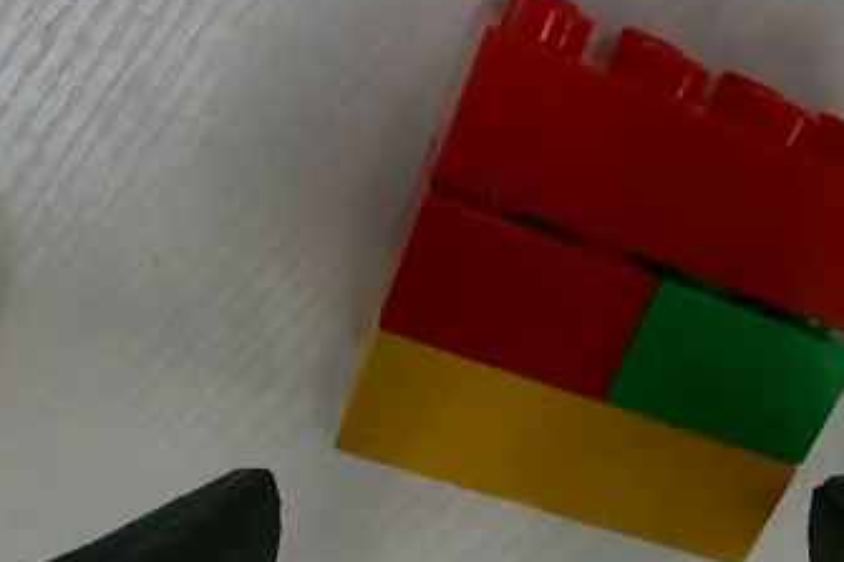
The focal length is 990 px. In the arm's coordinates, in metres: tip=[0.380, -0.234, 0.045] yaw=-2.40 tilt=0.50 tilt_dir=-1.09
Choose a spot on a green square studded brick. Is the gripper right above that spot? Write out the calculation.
Green square studded brick: pixel (736, 374)
Where the gripper would land: (535, 495)
Gap right in the image ≈ 0.027 m
Gap up in the image ≈ 0.023 m
Image right, in the arm's axes = (cos(yaw), sin(yaw)) = (cos(-2.40), sin(-2.40)) = (-0.737, -0.675)
Image up, in the arm's axes = (-sin(yaw), cos(yaw)) = (0.675, -0.737)
Move = gap right * image right + gap up * image up = 0.027 * (-0.737, -0.675) + 0.023 * (0.675, -0.737) = (-0.004, -0.035) m
Goal = tip + move = (0.380, -0.234) + (-0.004, -0.035) = (0.376, -0.269) m
Distance to move = sqrt((-0.004)^2 + (-0.035)^2) = 0.035 m
Lined up (within 0.02 m)? 0.035 >= 0.02, so no
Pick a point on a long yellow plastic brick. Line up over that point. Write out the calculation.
Long yellow plastic brick: pixel (439, 417)
Where the gripper would land: (535, 495)
Gap right in the image ≈ -0.014 m
Gap up in the image ≈ 0.018 m
Image right, in the arm's axes = (cos(yaw), sin(yaw)) = (cos(-2.40), sin(-2.40)) = (-0.737, -0.675)
Image up, in the arm's axes = (-sin(yaw), cos(yaw)) = (0.675, -0.737)
Move = gap right * image right + gap up * image up = -0.014 * (-0.737, -0.675) + 0.018 * (0.675, -0.737) = (0.022, -0.004) m
Goal = tip + move = (0.380, -0.234) + (0.022, -0.004) = (0.402, -0.238) m
Distance to move = sqrt(0.022^2 + (-0.004)^2) = 0.022 m
Lined up to begin with (within 0.02 m)? 0.022 >= 0.02, so no
